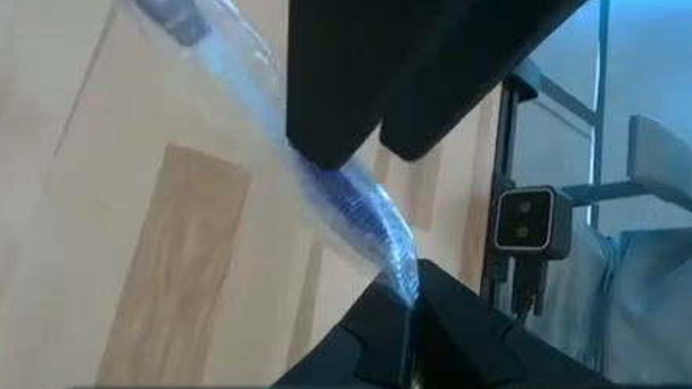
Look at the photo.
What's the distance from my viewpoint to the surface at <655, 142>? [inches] 27.4 in
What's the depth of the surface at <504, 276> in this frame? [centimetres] 36.4 cm
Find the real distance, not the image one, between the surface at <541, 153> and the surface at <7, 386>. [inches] 71.3 in
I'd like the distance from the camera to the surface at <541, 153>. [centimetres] 179.2 cm
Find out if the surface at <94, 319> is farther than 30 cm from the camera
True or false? False
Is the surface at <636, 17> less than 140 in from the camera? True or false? True
